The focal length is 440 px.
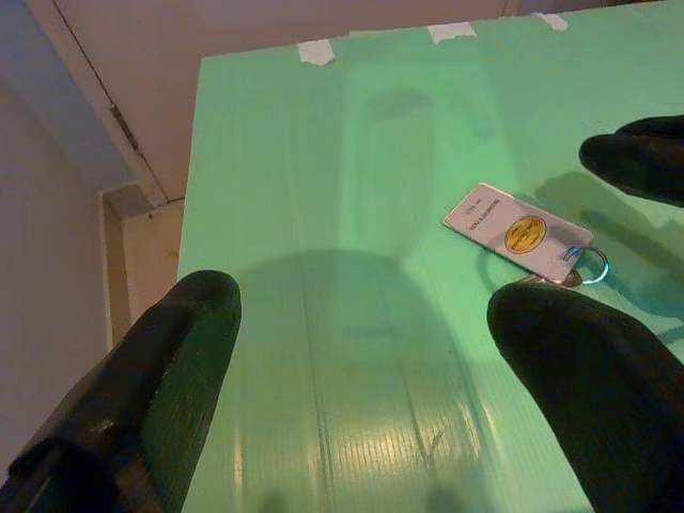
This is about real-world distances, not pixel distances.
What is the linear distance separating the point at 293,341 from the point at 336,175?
0.437ft

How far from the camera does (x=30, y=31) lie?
662 mm

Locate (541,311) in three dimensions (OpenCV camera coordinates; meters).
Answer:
(0.038, 0.011, 0.084)

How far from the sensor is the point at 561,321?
79 millimetres

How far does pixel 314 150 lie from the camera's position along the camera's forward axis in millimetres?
336

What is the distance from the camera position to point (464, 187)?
307mm

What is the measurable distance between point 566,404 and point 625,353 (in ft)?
0.057

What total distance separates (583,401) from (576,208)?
0.833ft

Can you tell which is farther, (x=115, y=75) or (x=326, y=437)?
(x=115, y=75)

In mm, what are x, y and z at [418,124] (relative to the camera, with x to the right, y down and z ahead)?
(58, -107, 348)

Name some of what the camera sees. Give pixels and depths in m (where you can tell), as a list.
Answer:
- key ring (590, 265)
- tag (517, 231): 0.279 m

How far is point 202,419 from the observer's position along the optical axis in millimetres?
78

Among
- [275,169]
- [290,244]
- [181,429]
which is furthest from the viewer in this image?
[275,169]

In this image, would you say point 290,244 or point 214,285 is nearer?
point 214,285

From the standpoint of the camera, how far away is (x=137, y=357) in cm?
6.4

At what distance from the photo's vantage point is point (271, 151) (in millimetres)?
338

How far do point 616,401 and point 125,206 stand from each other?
40.62 inches

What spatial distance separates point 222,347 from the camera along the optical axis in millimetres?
90
